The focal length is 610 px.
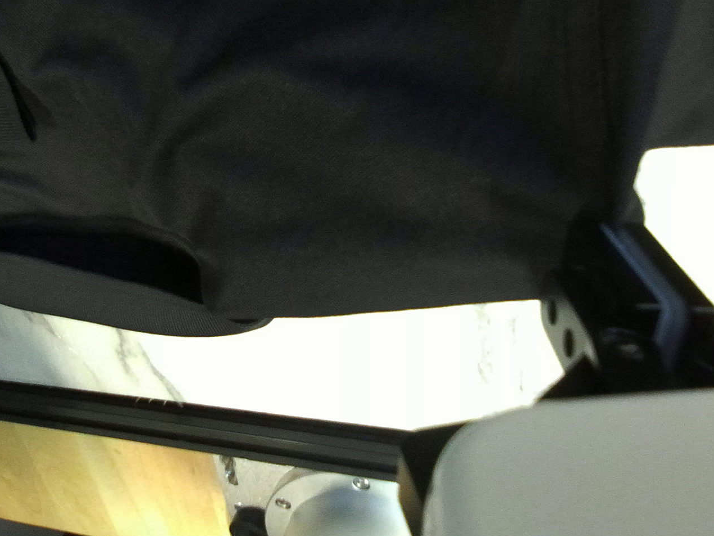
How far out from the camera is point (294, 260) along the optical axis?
7.99 inches

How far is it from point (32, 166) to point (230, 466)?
0.686 ft

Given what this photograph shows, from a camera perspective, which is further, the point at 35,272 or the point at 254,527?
the point at 254,527

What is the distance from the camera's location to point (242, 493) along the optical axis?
14.47 inches

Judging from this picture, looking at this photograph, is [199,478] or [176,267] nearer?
[176,267]

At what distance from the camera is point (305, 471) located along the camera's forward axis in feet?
1.135

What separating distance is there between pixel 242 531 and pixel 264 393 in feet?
0.357

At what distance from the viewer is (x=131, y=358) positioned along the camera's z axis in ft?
1.074

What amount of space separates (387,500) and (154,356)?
0.144 m

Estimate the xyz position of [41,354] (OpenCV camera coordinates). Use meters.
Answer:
(-0.180, 0.049, 0.345)

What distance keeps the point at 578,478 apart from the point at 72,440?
0.402 meters

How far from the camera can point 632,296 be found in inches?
4.65

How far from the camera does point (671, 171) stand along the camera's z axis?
0.206 m

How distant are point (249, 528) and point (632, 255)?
1.017 ft

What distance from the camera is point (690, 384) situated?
0.112 m

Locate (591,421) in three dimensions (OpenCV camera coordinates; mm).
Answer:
(29, 19, 75)

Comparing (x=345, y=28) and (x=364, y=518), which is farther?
(x=364, y=518)

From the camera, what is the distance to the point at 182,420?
1.085 ft

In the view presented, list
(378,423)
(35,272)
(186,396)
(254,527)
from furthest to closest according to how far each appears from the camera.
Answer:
(254,527)
(186,396)
(378,423)
(35,272)

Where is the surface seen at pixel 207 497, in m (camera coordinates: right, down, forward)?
(-0.097, 0.148, 0.392)

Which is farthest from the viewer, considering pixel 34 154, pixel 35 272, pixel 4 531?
pixel 4 531

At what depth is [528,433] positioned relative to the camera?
0.073 metres

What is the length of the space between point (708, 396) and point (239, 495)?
0.337m
